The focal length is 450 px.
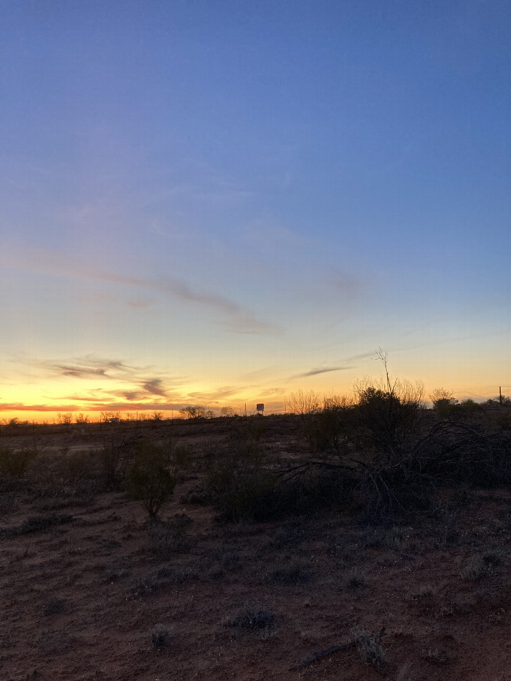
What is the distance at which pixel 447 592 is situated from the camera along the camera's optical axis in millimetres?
6375

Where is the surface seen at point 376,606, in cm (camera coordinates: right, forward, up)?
(163, 612, -359)

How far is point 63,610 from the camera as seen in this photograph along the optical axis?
666cm

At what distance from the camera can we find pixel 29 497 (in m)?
14.8

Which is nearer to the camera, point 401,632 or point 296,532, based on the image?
point 401,632

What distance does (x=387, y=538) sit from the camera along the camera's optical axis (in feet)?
28.8

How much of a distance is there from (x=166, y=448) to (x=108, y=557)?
10.6 metres

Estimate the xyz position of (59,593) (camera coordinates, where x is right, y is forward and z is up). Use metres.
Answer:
(-3.16, 7.30, -4.07)

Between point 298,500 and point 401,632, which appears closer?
point 401,632

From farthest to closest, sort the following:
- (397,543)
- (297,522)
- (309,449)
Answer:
1. (309,449)
2. (297,522)
3. (397,543)

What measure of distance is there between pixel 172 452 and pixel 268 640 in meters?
17.2

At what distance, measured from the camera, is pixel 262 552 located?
8586 millimetres

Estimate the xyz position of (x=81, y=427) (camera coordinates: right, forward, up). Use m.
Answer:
(-21.06, 54.94, -10.48)

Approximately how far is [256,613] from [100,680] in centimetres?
195

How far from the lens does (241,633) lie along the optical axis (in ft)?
18.3

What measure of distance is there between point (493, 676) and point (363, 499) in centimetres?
682

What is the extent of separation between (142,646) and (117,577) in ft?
8.35

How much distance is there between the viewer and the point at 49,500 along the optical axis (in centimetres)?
1431

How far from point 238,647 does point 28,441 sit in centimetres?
3519

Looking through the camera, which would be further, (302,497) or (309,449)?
(309,449)

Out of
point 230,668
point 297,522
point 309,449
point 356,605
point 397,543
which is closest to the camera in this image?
point 230,668

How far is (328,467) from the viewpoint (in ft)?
40.1

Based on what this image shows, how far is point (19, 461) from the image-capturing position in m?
18.8
